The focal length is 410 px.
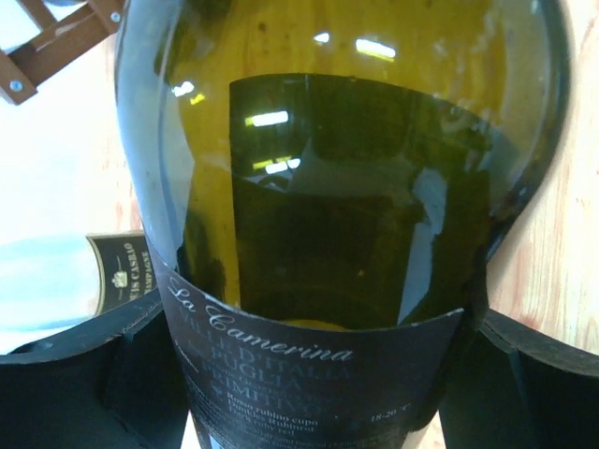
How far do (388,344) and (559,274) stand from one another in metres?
0.209

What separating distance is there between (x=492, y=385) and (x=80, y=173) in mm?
659

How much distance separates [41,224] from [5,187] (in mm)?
66

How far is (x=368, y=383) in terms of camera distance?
73 mm

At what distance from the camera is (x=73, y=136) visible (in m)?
0.623

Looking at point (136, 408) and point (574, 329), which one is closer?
point (136, 408)

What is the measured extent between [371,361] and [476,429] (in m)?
0.045

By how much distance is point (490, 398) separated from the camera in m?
0.085

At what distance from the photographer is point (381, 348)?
6.9 centimetres

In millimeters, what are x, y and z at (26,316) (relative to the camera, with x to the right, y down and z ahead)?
(-217, 74, 329)

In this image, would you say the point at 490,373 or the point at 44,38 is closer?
the point at 490,373

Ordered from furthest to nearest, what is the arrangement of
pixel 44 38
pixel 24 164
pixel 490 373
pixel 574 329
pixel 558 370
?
pixel 24 164, pixel 44 38, pixel 574 329, pixel 490 373, pixel 558 370

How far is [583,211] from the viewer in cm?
21.8

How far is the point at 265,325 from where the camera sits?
6.6 cm

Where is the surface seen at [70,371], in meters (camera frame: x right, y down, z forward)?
(-0.037, 0.024, 0.067)

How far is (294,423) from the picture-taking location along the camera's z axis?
79mm

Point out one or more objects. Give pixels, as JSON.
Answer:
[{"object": "wine bottle", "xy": [337, 187]}]

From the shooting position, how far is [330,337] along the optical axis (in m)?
0.066
